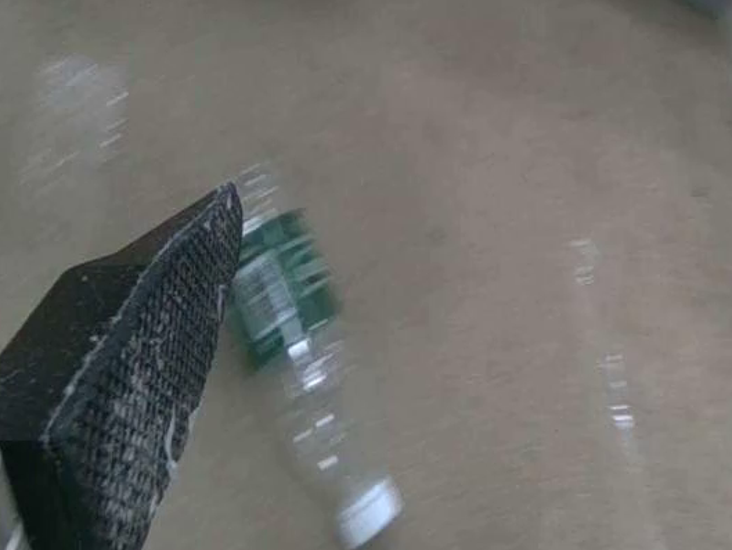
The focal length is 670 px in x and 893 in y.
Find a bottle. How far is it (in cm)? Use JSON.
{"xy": [282, 301], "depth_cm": 38.7}
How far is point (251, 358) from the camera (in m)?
0.389
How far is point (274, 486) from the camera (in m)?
0.396
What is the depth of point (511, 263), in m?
0.577
